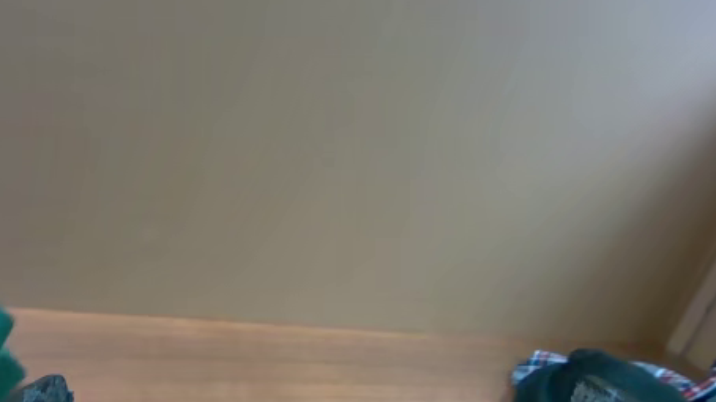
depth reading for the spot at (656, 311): 982 millimeters.
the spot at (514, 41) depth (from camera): 693 millimeters.
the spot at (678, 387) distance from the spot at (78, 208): 760 millimeters.
